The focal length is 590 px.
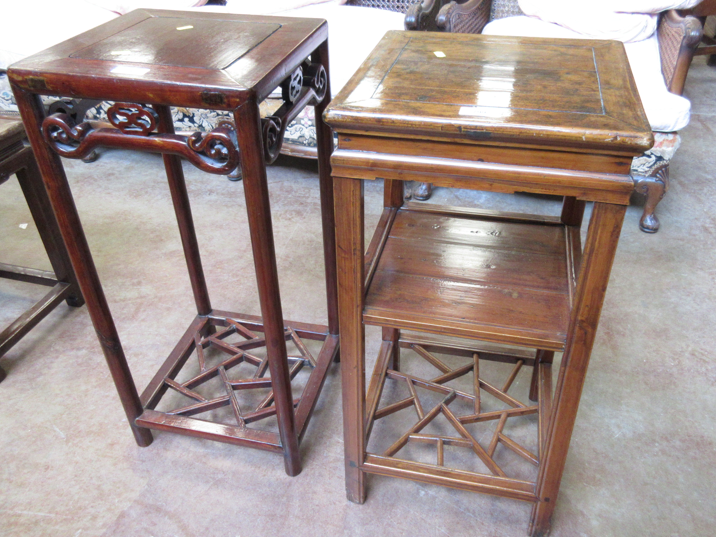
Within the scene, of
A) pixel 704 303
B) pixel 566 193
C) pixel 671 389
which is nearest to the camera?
pixel 566 193

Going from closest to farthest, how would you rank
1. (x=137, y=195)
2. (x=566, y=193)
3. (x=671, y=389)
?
(x=566, y=193) < (x=671, y=389) < (x=137, y=195)

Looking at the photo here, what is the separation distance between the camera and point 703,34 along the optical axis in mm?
3947

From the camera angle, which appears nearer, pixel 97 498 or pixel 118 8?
pixel 97 498

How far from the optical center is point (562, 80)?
39.9 inches

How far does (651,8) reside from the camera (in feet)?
7.86

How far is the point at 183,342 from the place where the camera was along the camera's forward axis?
1682 millimetres

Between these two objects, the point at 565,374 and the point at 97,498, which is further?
the point at 97,498

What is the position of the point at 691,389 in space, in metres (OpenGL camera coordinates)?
(0.92, -0.33, -1.61)

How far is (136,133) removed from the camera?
41.2 inches

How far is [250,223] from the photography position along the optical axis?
1076 millimetres

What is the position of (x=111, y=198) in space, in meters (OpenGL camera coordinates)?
(-1.07, 0.30, -2.60)

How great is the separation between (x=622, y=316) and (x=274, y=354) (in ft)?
4.00

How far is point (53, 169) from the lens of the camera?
112 cm

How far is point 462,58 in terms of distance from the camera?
3.68ft

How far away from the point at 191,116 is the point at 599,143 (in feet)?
6.97

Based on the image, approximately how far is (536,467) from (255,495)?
657mm

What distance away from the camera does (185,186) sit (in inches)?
65.7

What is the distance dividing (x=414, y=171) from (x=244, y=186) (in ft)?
1.00

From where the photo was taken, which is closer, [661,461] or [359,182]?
[359,182]

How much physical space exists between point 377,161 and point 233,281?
1.28 meters

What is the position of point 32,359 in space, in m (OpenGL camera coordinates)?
(-0.97, -0.27, -1.77)

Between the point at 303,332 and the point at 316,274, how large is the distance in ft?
1.38
